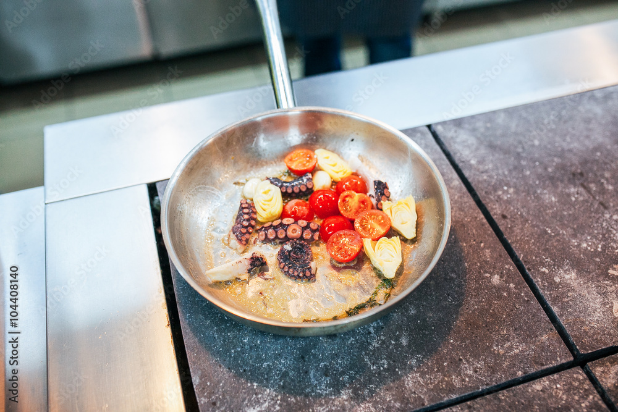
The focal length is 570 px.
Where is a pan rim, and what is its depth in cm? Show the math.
Pixel: (321, 323)
Endpoints: (163, 230), (450, 222)
Size in the image = √((450 - 163)² + (230 - 222)²) = 287 px
Physical size ≈ 28.0 cm
Distance from the camera = focal length × physical size / size in the image = 570 × 28.0 / 287 = 55.6 cm
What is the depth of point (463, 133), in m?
0.77
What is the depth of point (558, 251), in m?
0.66
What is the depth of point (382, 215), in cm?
64.2
